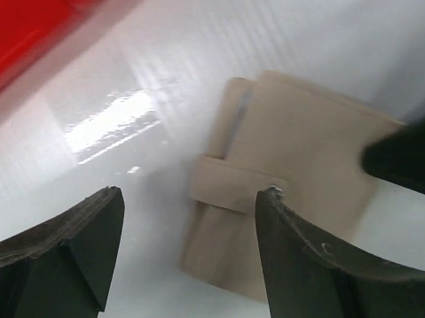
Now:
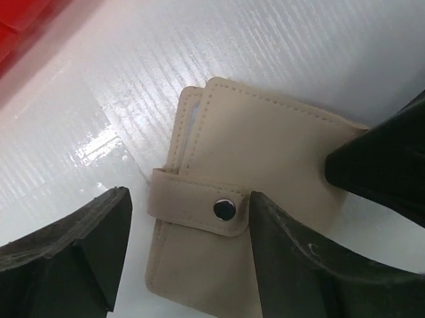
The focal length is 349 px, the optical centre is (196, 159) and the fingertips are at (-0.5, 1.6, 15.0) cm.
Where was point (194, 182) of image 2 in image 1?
[237, 167]
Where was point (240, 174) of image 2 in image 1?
[282, 162]
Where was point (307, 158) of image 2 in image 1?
[346, 148]
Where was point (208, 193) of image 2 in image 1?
[251, 178]
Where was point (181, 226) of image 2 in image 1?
[220, 208]
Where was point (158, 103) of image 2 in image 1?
[204, 91]
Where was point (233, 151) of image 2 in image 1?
[278, 139]
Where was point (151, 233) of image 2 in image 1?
[188, 214]
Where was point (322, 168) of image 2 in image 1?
[359, 158]
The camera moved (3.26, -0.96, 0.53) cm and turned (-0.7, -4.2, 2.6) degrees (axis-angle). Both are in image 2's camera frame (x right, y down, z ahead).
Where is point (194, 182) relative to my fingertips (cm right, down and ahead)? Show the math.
In image 1: (237, 167)
Lens distortion: small
Corrected for the turn = (237, 167) rotated by (0.7, 4.2, -2.6) degrees = (263, 160)
Shift in x = 263 − 194 = 69 px
Pixels from centre = 263 − 196 = 67 px
Depth = (focal length × move right − pixels from centre × move ahead) / shift = (349 × 3.26 − 67 × 0.53) / 69 = (1137.74 − 35.51) / 69 = 1102.23 / 69 = 16.0 cm
Right of the camera = (x − centre x) × depth / focal length = (194 − 196) × 16.0 / 349 = -0.1 cm
Down from the camera = (y − centre y) × depth / focal length = (182 − 159) × 16.0 / 349 = 1.1 cm
From the fingertips = (right, down, depth) − fingertips = (-0.1, 1.1, 16.0) − (-0.5, 1.6, 15.0) = (0.4, -0.5, 1.0) cm
Would closing now pinch that exact spot? maybe
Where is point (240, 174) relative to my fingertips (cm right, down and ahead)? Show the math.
In image 1: (282, 162)
Lens distortion: small
Corrected for the turn = (282, 162) rotated by (0.7, 4.2, -2.6) degrees = (310, 153)
Shift in x = 310 − 240 = 70 px
Pixels from centre = 310 − 196 = 114 px
Depth = (focal length × move right − pixels from centre × move ahead) / shift = (349 × 3.26 − 114 × 0.53) / 70 = (1137.74 − 60.42) / 70 = 1077.32 / 70 = 15.4 cm
Right of the camera = (x − centre x) × depth / focal length = (240 − 196) × 15.4 / 349 = 1.9 cm
Down from the camera = (y − centre y) × depth / focal length = (174 − 159) × 15.4 / 349 = 0.7 cm
From the fingertips = (right, down, depth) − fingertips = (1.9, 0.7, 15.4) − (-0.5, 1.6, 15.0) = (2.4, -0.9, 0.4) cm
Would closing now pinch that exact spot? maybe
